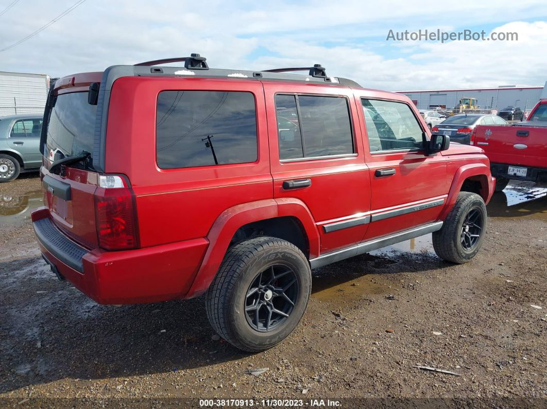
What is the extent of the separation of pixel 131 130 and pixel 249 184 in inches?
33.6

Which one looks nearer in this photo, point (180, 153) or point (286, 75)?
point (180, 153)

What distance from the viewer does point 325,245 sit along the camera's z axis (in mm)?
3498

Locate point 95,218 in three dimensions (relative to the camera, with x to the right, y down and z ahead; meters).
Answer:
(-1.06, 0.08, 2.47)

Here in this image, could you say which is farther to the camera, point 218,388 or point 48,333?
point 48,333

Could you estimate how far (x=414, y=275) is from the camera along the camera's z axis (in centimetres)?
456

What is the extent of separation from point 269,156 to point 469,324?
219 cm

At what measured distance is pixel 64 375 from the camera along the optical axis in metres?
2.80

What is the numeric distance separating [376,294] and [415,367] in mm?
1225

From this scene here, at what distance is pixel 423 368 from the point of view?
288 cm

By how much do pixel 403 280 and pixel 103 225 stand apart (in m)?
3.18

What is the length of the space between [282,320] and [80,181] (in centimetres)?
174

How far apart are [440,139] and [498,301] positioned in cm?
163

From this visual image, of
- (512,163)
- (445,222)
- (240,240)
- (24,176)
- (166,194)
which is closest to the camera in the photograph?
(166,194)

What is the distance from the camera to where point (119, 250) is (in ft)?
8.13

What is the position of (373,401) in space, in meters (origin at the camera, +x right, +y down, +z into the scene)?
(0.62, 1.21, 2.57)

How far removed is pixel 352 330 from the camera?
3.39 m

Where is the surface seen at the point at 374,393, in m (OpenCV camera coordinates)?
(0.64, 1.20, 2.63)

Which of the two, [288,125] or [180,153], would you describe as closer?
[180,153]

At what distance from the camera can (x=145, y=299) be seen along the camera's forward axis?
266 centimetres

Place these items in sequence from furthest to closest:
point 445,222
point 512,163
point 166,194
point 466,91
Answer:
point 466,91
point 512,163
point 445,222
point 166,194

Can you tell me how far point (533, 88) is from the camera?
54469mm

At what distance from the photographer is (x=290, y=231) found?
339 centimetres
